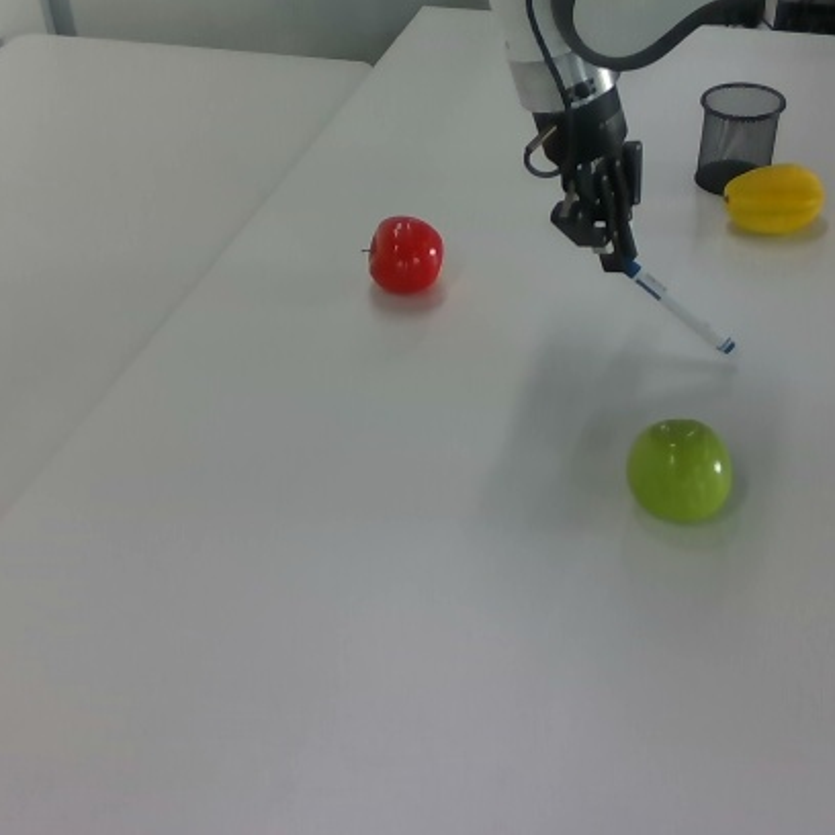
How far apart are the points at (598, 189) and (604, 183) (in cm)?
0.9
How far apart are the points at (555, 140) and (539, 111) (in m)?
0.032
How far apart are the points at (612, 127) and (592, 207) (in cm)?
8.0
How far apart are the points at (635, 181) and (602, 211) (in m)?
0.061
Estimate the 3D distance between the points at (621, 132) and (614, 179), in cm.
5.8
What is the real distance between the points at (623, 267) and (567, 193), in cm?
10.3
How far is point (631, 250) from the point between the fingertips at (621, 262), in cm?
1.5
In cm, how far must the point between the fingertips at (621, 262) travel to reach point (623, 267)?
1.9
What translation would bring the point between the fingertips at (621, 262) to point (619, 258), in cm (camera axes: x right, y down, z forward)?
-0.7, -0.2, -2.3
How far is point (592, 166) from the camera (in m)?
1.087
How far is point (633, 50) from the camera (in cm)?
89.7
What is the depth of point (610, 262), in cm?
113.7
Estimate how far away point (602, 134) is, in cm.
105.5
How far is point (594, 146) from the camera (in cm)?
105.8
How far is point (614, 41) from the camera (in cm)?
89.3
